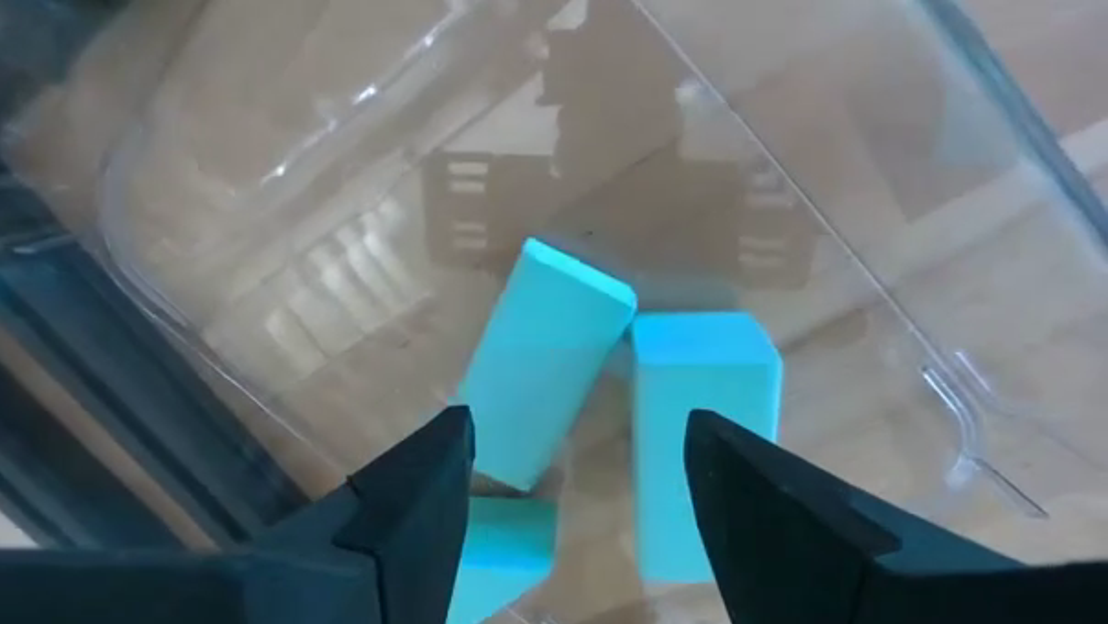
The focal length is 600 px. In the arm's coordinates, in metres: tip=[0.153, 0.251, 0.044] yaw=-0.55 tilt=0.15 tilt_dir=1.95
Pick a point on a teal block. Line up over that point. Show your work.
Teal block: at (564, 312)
Where the gripper would land: (586, 373)
Error right in the image ≈ -0.006 m
Error up in the image ≈ 0.015 m
Image right, in the arm's axes = (cos(yaw), sin(yaw)) = (cos(-0.55), sin(-0.55)) = (0.853, -0.523)
Image up, in the arm's axes = (-sin(yaw), cos(yaw)) = (0.523, 0.853)
Move = error right × image right + error up × image up = -0.006 × (0.853, -0.523) + 0.015 × (0.523, 0.853) = (0.003, 0.016) m
Target = tip + move = (0.153, 0.251) + (0.003, 0.016) = (0.156, 0.267) m
Length of the move = √(0.003² + 0.016²) = 0.016 m
Lined up to begin with (within 0.02 m)? 0.016 < 0.02, so yes
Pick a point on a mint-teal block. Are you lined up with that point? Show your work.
Mint-teal block: at (510, 542)
Where the gripper would land: (586, 373)
Error right in the image ≈ -0.020 m
Error up in the image ≈ -0.050 m
Image right, in the arm's axes = (cos(yaw), sin(yaw)) = (cos(-0.55), sin(-0.55)) = (0.853, -0.523)
Image up, in the arm's axes = (-sin(yaw), cos(yaw)) = (0.523, 0.853)
Move = error right × image right + error up × image up = -0.020 × (0.853, -0.523) + (-0.050) × (0.523, 0.853) = (-0.043, -0.032) m
Target = tip + move = (0.153, 0.251) + (-0.043, -0.032) = (0.110, 0.219) m
Length of the move = √((-0.043)² + (-0.032)²) = 0.054 m
Lined up (within 0.02 m)? 0.054 ≥ 0.02, so no
